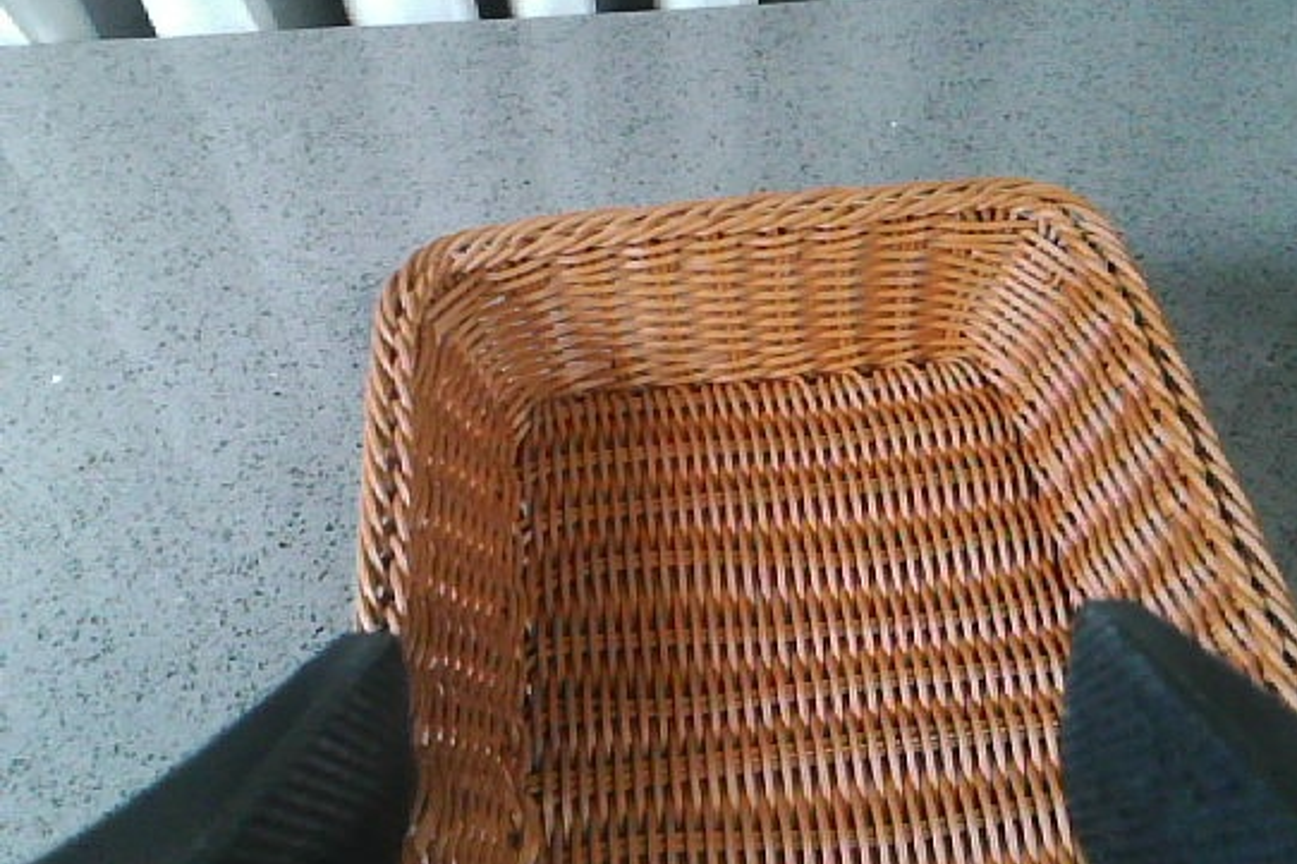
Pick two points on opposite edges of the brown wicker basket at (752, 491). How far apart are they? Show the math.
Real span ~ 24.4 cm
Edge pixels: (359, 602), (1285, 595)
Apparent span = sqrt((1285 - 359)**2 + (602 - 595)**2) = 926 px
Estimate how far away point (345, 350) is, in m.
0.445
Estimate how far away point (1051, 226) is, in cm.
40.1
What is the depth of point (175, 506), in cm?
40.3
